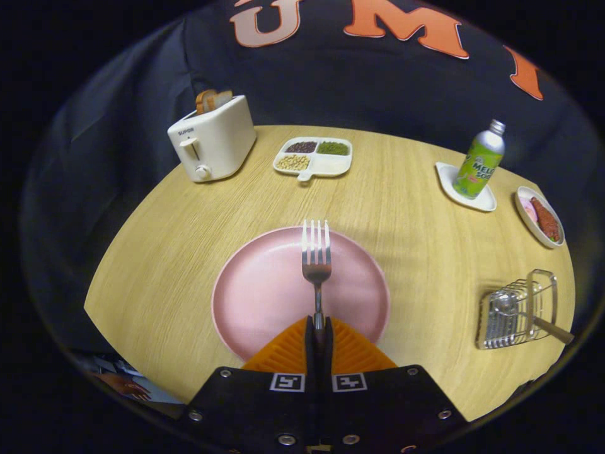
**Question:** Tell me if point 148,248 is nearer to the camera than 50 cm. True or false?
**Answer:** true

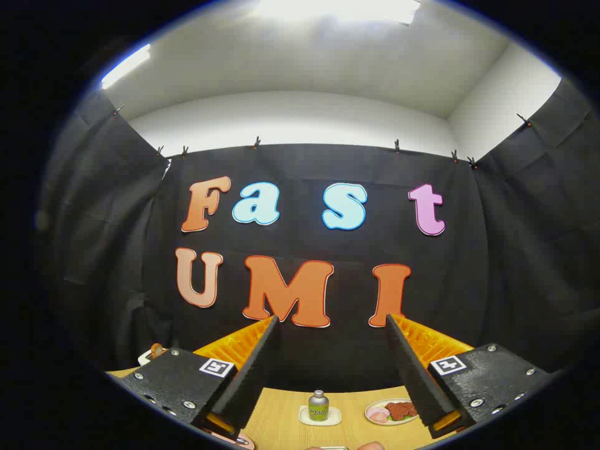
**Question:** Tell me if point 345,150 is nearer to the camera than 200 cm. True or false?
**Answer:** true

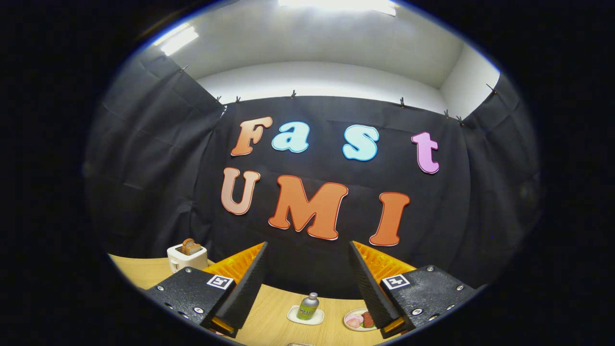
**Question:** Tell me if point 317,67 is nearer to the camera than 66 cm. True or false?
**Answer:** false

